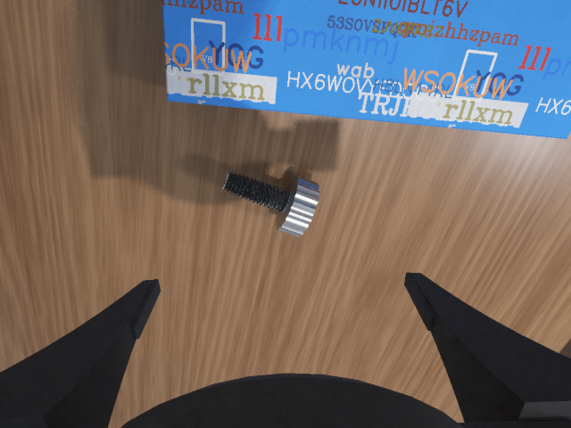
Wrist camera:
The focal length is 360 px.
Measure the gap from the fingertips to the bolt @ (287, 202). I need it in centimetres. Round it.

10 cm in a straight line.

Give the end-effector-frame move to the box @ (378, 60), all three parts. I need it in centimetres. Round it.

Roughly 5 cm right, 7 cm up and 9 cm forward.

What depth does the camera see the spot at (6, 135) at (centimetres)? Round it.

About 23 cm from the camera.

